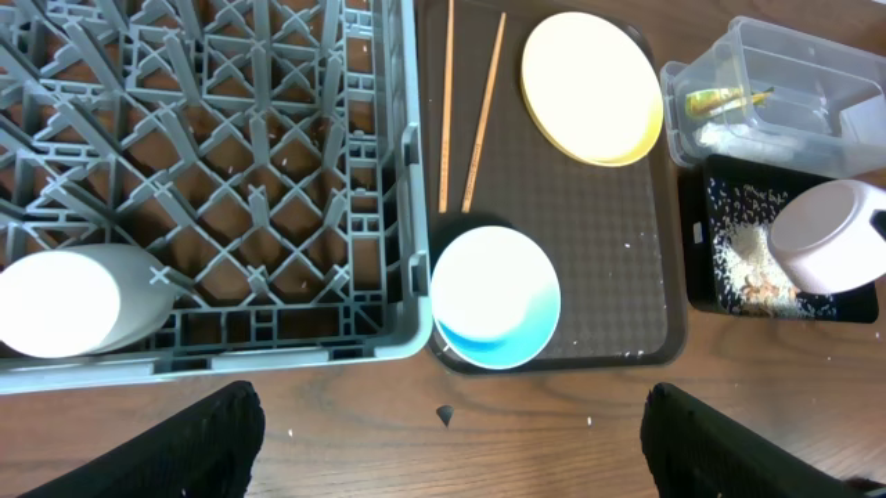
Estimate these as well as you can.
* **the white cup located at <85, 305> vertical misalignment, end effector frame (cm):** down by 6.0
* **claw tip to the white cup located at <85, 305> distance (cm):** 24.1
